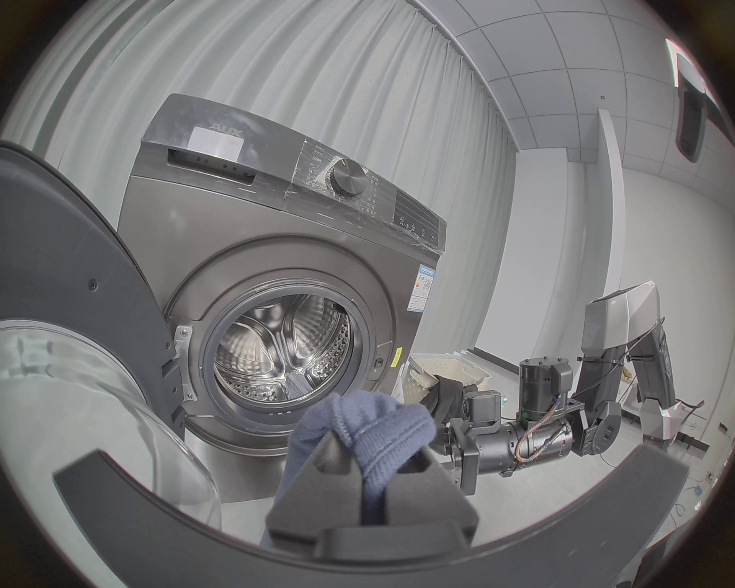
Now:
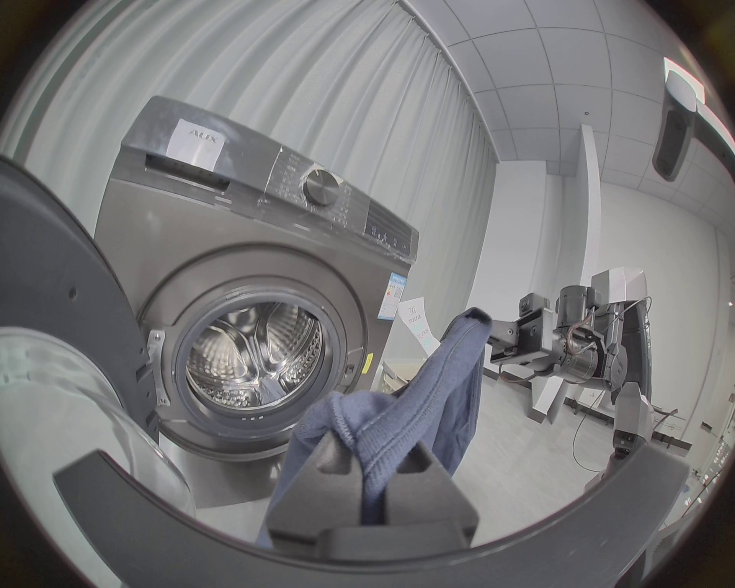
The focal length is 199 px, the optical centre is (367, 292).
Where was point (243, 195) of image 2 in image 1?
[270, 186]
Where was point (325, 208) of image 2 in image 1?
[353, 198]
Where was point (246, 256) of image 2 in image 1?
[274, 249]
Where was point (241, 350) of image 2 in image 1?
[268, 346]
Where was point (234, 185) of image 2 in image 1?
[260, 177]
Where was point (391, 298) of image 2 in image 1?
[420, 290]
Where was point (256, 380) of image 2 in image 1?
[283, 375]
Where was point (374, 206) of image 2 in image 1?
[401, 195]
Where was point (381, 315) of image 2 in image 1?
[411, 307]
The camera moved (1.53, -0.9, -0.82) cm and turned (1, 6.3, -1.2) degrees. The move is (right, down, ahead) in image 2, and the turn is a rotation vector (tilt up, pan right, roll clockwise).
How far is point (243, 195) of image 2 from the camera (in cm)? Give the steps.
In image 1: (270, 186)
Lens distortion: too large to triangulate
Depth by eye ≈ 22.7 cm
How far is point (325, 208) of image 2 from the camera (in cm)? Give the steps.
In image 1: (353, 198)
Lens distortion: small
Corrected for the turn = (353, 198) rotated by (-1, -6.3, 1.2) degrees = (333, 200)
Shift in x = 333 - 325 = 8 px, too small to triangulate
Depth by eye ≈ 30.8 cm
